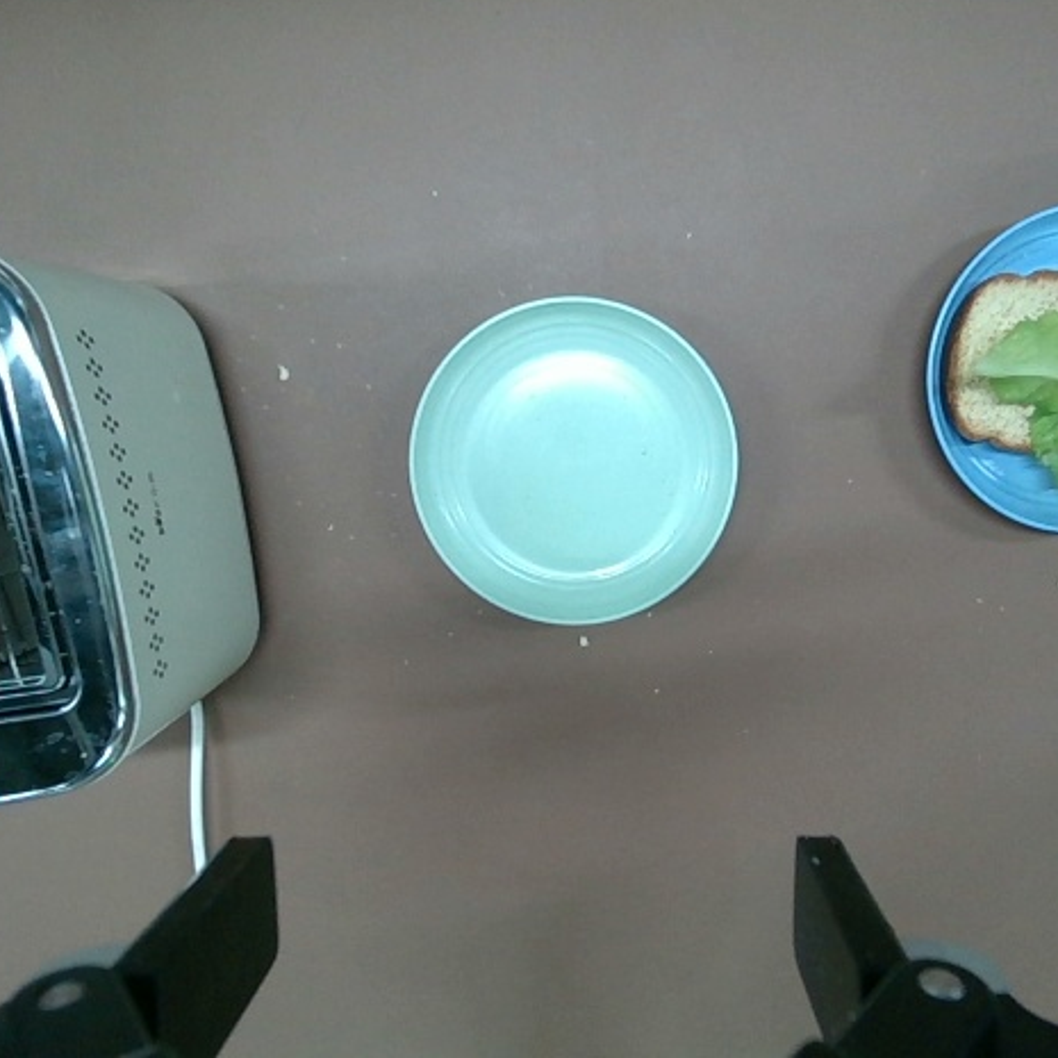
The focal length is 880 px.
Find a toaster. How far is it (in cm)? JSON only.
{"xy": [44, 431], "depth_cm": 37.1}
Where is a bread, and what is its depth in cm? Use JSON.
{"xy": [1004, 301], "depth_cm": 52.4}
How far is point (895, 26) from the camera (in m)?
0.52
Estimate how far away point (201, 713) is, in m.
0.57
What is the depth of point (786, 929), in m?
0.61
